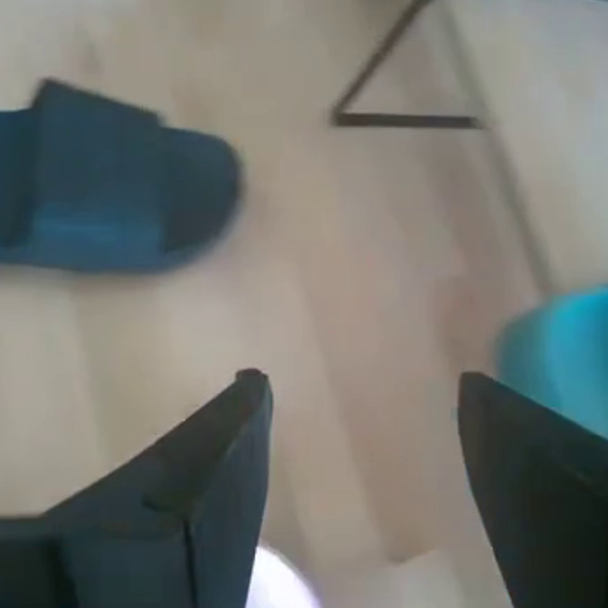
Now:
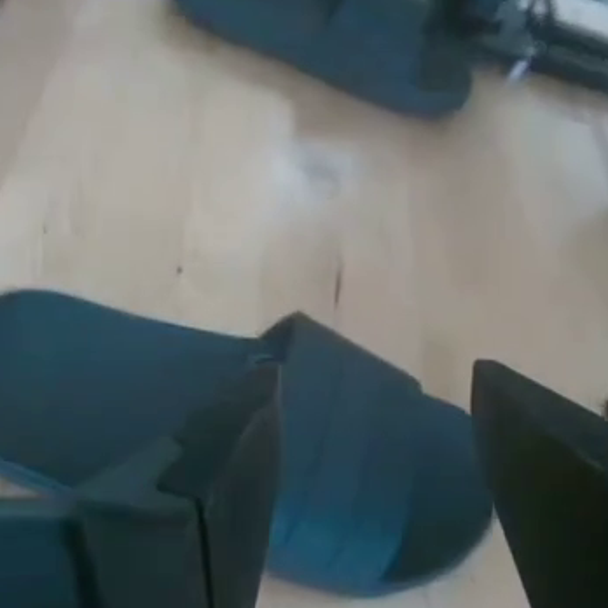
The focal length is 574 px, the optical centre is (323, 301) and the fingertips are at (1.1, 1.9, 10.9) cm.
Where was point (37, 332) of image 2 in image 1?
out of view
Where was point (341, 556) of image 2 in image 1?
[119, 241]
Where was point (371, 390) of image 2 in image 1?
[120, 130]
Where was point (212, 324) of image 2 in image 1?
out of view
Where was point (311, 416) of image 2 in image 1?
[75, 152]
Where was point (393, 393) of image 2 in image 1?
[139, 129]
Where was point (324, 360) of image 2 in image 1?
[74, 110]
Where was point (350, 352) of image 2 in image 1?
[97, 101]
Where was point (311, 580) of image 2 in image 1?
[106, 266]
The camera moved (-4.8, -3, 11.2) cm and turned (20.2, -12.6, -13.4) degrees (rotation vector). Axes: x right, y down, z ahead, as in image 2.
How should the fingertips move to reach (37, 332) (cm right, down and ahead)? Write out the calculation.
Same point in image 1: out of view, so can't triangulate
Depth: about 22.5 cm
Right of the camera = (x - centre x) * depth / focal length = (37 - 323) * 22.5 / 574 = -11.2 cm
Down from the camera = (y - centre y) * depth / focal length = (332 - 301) * 22.5 / 574 = 1.2 cm
Offset = (right, down, depth) - fingertips = (-11.2, 1.2, 22.5) - (1.1, 1.9, 10.9) = (-12.3, -0.7, 11.6) cm
Would closing now pinch that exact spot? no
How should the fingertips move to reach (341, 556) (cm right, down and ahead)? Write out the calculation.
Same point in image 1: (119, 241)
Lens distortion: small
With the camera's turn undone = (119, 241) rotated by (-20.2, 12.6, 13.4) degrees = (246, 413)
Disparity in y = 413 - 556 = -143 px
Pixels from centre = 413 - 301 = 112 px
Depth = (focal length * move down - pixels from centre * move ahead) / disparity = (574 * (-3) - 112 * 11.2) / (-143) = (-1722 - 1254.4) / (-143) = -2976.4 / (-143) = 20.8 cm
Right of the camera = (x - centre x) * depth / focal length = (341 - 323) * 20.8 / 574 = 0.7 cm
Down from the camera = (y - centre y) * depth / focal length = (556 - 301) * 20.8 / 574 = 9.2 cm
Offset = (right, down, depth) - fingertips = (0.7, 9.2, 20.8) - (1.1, 1.9, 10.9) = (-0.4, 7.3, 9.9) cm
Would closing now pinch that exact spot? no
